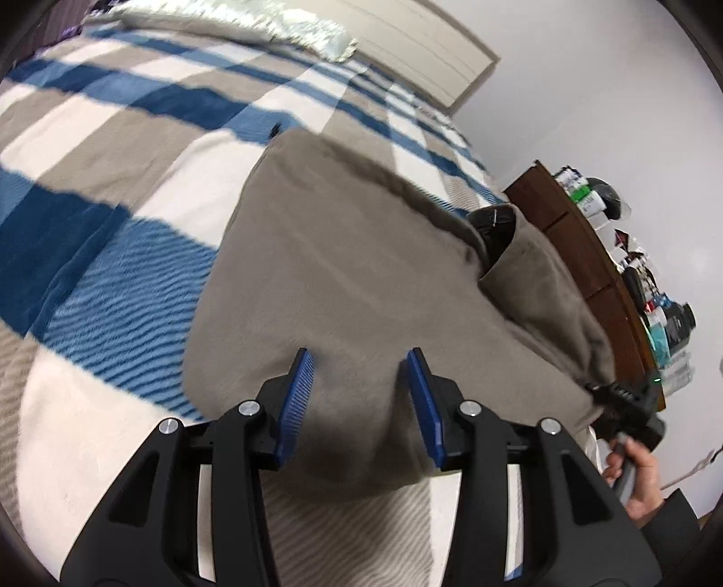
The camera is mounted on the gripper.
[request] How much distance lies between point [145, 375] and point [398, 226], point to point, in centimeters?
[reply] 23 centimeters
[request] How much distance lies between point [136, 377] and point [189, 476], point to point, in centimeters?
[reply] 11 centimeters
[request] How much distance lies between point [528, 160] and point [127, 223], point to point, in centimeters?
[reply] 225 centimeters
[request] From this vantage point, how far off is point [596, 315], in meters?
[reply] 0.70 meters
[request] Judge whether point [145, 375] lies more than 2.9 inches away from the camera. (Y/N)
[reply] Y
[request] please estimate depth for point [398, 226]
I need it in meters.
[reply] 0.25 meters
